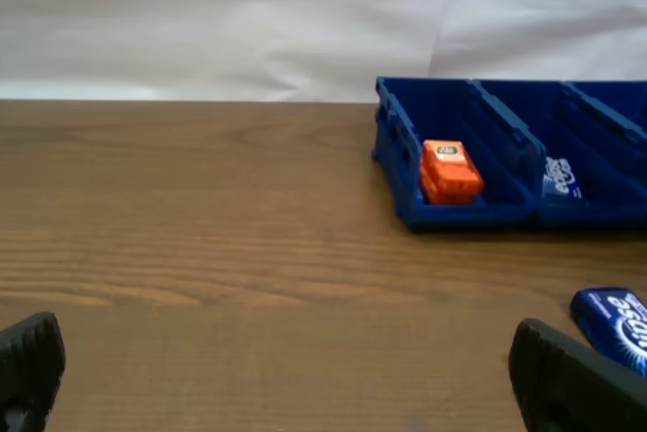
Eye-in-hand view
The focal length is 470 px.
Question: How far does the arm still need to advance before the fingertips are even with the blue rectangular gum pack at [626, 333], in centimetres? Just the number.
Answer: 14.6

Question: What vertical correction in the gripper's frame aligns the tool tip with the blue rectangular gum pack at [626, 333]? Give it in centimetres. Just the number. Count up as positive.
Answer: -13.3

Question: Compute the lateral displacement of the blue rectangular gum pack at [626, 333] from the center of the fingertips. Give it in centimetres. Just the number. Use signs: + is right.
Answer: 19.9

